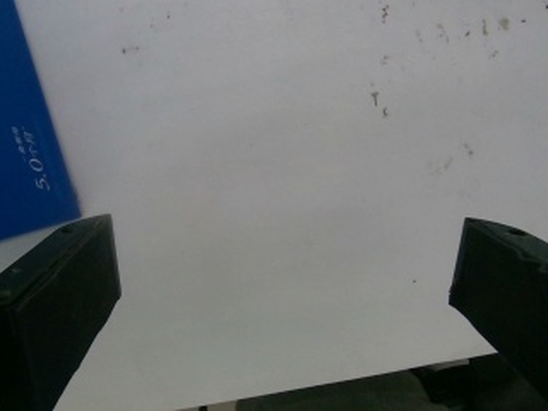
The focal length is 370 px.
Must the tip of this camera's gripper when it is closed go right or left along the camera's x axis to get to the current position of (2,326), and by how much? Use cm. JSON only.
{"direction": "left", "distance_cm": 4.5}

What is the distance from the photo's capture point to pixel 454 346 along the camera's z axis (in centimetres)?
23.1

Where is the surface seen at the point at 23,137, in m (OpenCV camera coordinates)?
(-0.128, -0.034, 0.180)

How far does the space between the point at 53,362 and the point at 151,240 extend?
15.9 cm

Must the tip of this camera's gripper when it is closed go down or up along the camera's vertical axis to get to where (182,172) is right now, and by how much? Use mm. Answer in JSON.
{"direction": "up", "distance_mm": 27}

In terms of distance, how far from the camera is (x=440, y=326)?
229 mm

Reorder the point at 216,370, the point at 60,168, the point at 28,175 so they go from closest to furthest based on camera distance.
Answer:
the point at 28,175 < the point at 60,168 < the point at 216,370

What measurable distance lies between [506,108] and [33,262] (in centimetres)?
23.5

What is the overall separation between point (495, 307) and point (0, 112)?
0.688 ft

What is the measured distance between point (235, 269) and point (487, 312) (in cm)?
15.4

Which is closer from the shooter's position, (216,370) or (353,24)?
(353,24)

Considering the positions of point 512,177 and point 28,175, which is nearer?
point 28,175

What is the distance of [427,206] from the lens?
0.220m

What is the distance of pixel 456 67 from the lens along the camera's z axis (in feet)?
0.690

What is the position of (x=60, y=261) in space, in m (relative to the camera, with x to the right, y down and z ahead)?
(-0.043, 0.011, 0.071)

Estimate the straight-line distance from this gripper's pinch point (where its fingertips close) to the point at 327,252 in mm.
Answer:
115

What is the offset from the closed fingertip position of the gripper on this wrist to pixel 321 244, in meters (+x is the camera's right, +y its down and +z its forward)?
(0.026, 0.015, 0.109)

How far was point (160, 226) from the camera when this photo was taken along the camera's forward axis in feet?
0.724

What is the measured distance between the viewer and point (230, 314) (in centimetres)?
22.8

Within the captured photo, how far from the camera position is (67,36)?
0.677 feet

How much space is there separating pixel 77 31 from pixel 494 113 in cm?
24.0

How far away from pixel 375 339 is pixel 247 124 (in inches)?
5.94

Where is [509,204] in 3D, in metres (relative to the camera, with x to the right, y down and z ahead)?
(0.133, 0.000, 0.220)

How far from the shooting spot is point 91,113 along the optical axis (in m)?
0.212

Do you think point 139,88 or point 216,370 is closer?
point 139,88

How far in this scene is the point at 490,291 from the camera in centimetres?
8.7

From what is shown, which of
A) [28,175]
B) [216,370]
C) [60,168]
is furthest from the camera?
[216,370]
